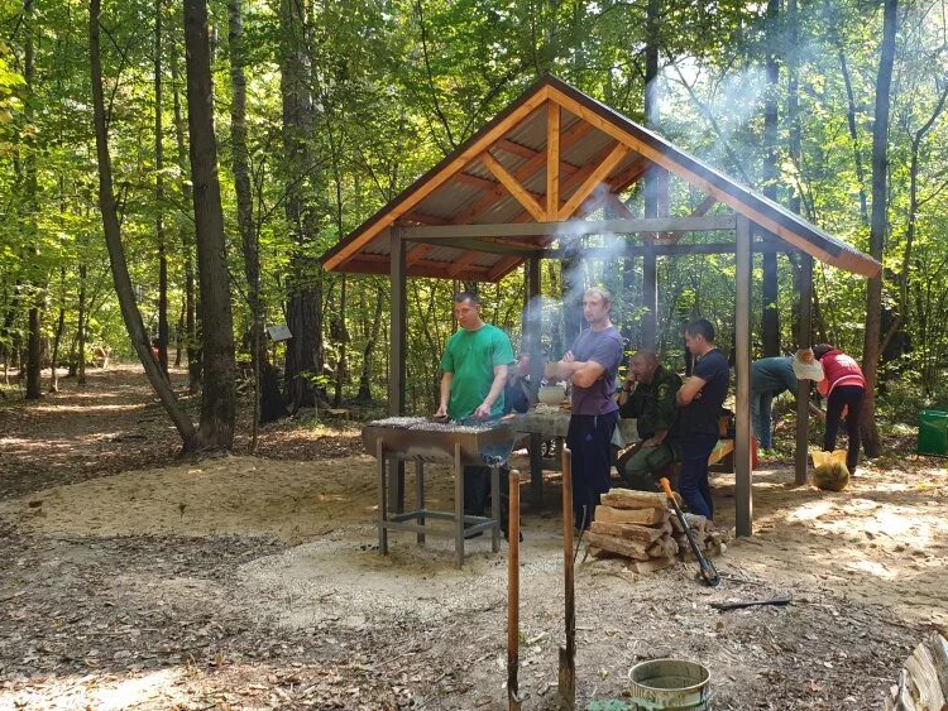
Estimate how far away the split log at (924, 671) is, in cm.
307.4
